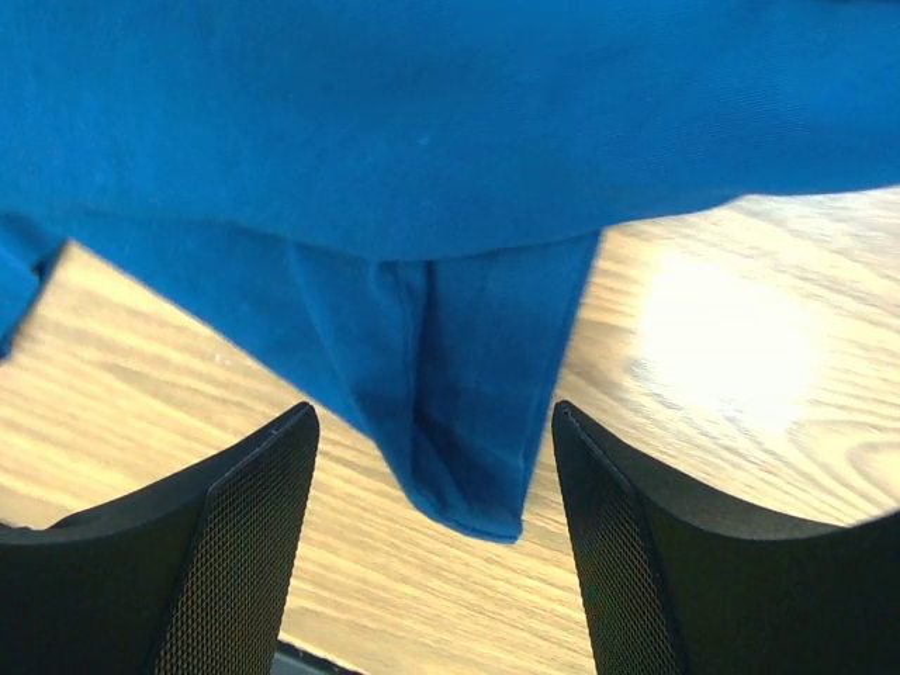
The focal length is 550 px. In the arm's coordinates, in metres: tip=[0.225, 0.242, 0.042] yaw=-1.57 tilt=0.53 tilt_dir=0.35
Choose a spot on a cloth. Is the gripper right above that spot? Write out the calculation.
Cloth: at (373, 189)
Spot straight below the gripper: (451, 371)
Gap right in the picture ~ -0.020 m
Gap up in the picture ~ 0.056 m
Picture right, in the arm's axes = (cos(yaw), sin(yaw)) = (cos(-1.57), sin(-1.57)) = (0.001, -1.000)
Picture up, in the arm's axes = (-sin(yaw), cos(yaw)) = (1.000, 0.001)
Move = gap right * picture right + gap up * picture up = -0.020 * (0.001, -1.000) + 0.056 * (1.000, 0.001) = (0.056, 0.020) m
Goal = tip + move = (0.225, 0.242) + (0.056, 0.020) = (0.281, 0.262) m
Distance to move = sqrt(0.056**2 + 0.020**2) = 0.059 m
Lined up (within 0.02 m)? 0.059 >= 0.02, so no
